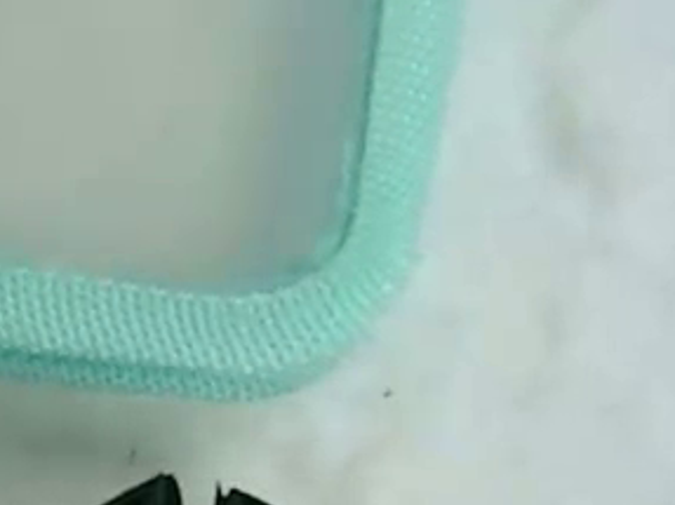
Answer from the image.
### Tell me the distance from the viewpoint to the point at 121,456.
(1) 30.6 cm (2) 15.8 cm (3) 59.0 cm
(2)

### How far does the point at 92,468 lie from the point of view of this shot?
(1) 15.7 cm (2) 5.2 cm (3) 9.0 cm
(1)

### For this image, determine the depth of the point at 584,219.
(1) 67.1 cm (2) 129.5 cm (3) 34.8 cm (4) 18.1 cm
(4)

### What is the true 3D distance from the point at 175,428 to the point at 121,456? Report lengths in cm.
0.9 cm

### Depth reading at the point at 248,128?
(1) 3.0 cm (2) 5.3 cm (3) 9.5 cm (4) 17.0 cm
(4)

